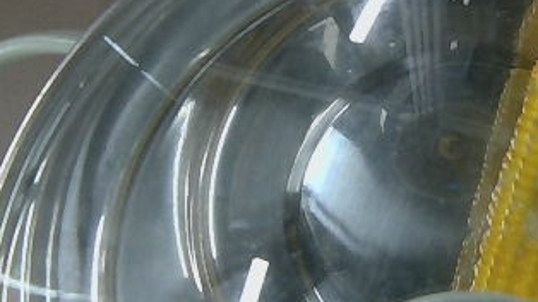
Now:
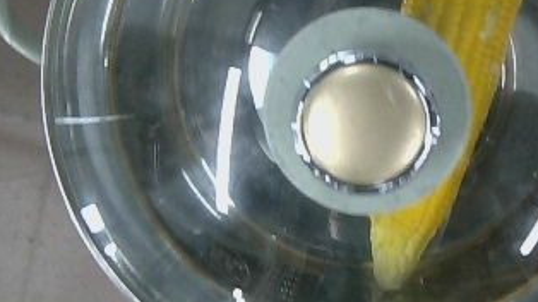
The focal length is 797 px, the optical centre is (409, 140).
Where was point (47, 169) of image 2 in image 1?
hidden
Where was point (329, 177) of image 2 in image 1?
out of view
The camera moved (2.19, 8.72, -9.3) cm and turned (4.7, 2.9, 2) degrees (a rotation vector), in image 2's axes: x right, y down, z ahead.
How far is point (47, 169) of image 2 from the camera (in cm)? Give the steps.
In image 1: hidden, so can't triangulate
Depth ~ 43.5 cm
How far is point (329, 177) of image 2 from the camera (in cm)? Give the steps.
In image 1: out of view, so can't triangulate
Depth ~ 24.3 cm
